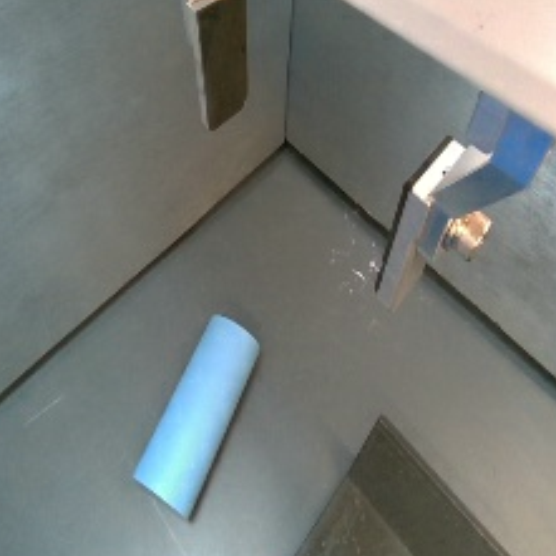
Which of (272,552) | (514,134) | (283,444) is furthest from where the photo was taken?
(283,444)

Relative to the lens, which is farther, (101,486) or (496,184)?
(101,486)

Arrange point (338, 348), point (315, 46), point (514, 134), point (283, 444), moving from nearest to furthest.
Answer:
point (514, 134) < point (283, 444) < point (338, 348) < point (315, 46)

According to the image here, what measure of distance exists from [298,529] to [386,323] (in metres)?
0.137

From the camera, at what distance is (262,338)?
31.7 cm

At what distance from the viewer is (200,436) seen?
0.257m

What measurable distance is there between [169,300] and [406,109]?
23.9 cm

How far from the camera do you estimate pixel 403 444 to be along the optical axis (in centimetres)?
24.5

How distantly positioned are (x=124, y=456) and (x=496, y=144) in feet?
0.892

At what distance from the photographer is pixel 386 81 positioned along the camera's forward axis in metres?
0.350

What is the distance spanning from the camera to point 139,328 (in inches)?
12.64

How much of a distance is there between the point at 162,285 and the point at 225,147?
0.113 meters

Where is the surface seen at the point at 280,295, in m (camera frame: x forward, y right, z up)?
(0.334, 0.002, -0.011)

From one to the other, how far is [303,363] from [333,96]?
0.196 m

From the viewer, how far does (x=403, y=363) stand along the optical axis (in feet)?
1.009

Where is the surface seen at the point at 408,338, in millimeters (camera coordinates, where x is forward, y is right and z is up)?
(317, 105, -36)

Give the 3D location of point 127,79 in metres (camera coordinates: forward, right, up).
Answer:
(0.319, -0.124, 0.123)

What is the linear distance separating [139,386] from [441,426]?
0.737 feet

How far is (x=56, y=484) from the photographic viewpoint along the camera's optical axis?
27.0 centimetres

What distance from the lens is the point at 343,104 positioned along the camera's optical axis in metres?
0.371

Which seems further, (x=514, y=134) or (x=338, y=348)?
(x=338, y=348)

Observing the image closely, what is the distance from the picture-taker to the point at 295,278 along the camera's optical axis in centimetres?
34.2

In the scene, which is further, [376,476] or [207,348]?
[207,348]
